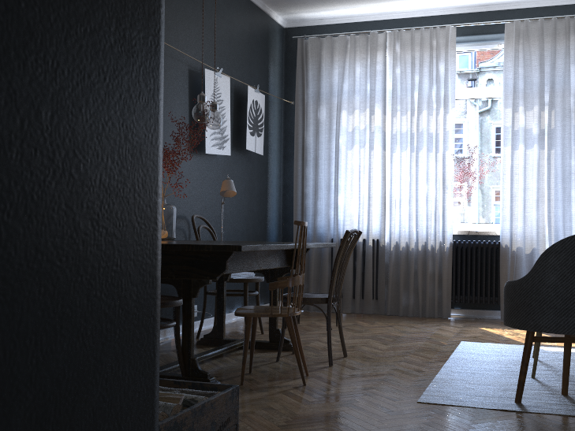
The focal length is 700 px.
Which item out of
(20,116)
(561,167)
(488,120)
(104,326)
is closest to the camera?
(20,116)

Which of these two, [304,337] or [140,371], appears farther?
[304,337]

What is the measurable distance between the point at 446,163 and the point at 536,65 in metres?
1.20

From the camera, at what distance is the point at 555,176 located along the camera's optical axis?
20.5ft

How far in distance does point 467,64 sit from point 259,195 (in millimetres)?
2450

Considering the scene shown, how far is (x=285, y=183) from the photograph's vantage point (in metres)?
7.35

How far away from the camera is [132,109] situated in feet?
4.61

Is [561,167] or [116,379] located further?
[561,167]

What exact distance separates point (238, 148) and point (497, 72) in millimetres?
2684

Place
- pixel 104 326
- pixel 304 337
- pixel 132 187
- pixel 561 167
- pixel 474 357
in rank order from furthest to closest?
pixel 561 167 → pixel 304 337 → pixel 474 357 → pixel 132 187 → pixel 104 326

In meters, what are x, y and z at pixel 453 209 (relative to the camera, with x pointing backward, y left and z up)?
(-6.60, -1.57, 0.06)

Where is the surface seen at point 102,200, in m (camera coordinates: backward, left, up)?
(-1.31, 0.34, 0.03)

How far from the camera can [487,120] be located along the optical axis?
687cm

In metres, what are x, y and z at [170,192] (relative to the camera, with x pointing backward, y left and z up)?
(-5.17, 0.86, 0.17)

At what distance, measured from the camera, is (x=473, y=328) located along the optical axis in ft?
19.2

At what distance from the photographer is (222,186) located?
482 centimetres

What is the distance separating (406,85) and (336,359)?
3358mm

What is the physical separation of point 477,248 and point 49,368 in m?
5.92

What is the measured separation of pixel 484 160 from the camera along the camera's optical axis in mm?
6868

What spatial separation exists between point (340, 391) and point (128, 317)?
7.32 feet

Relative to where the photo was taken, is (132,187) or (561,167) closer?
(132,187)

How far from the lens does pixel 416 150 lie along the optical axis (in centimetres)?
667

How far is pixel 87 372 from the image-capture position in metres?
1.26
